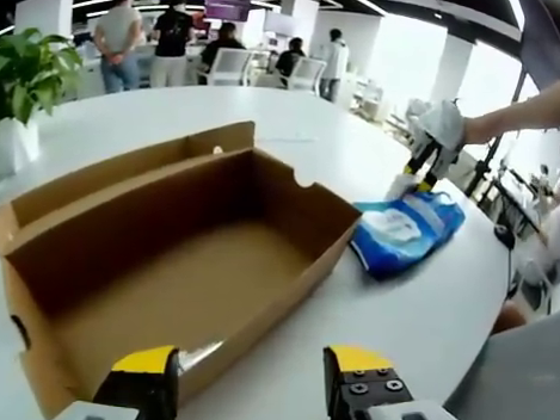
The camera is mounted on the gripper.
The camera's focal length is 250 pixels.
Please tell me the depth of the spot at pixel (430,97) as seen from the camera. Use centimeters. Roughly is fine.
397 cm
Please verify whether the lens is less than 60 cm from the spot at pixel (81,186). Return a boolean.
true
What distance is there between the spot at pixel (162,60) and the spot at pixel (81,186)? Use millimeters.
2645 mm
